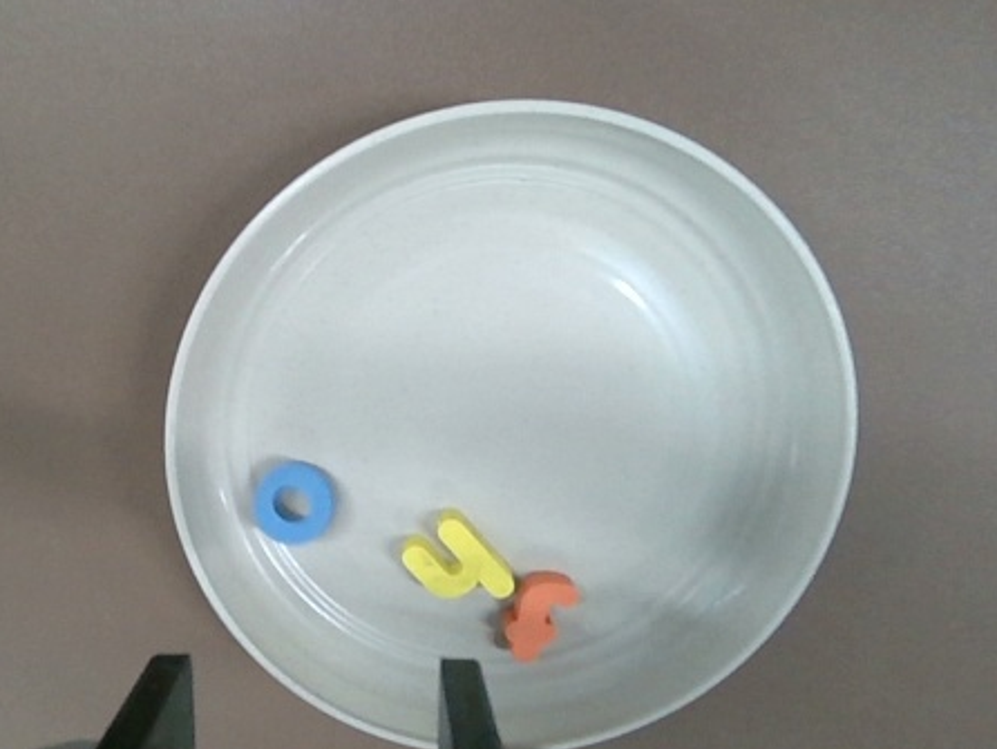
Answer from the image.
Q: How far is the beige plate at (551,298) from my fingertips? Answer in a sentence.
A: The straight-line distance between the gripper tips and the beige plate at (551,298) is 14.2 centimetres.
